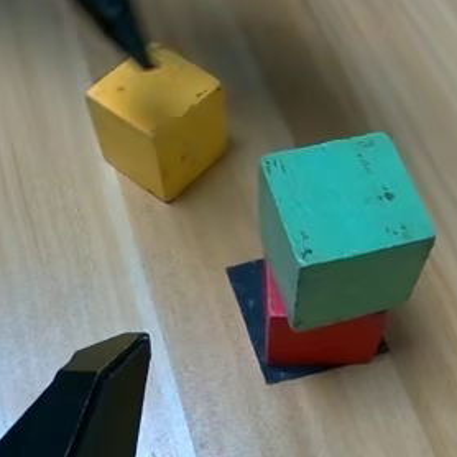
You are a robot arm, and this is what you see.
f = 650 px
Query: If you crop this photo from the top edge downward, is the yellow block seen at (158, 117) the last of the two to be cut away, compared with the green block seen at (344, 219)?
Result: No
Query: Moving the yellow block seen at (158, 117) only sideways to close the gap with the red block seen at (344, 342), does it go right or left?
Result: Right
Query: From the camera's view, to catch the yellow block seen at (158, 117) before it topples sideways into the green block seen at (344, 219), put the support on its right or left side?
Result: Right
